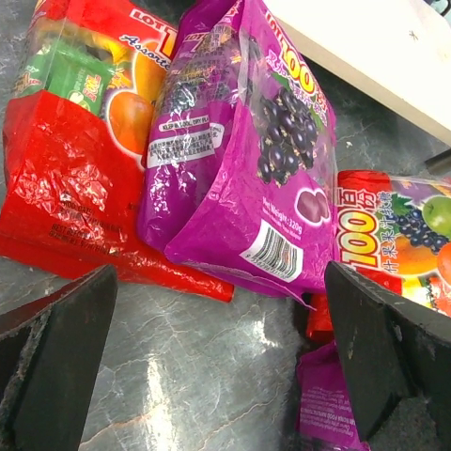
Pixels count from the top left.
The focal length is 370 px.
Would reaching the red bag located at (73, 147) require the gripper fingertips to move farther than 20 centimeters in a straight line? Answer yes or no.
no
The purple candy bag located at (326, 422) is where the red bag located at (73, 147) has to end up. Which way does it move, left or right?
right
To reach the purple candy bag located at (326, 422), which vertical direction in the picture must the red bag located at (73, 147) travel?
down
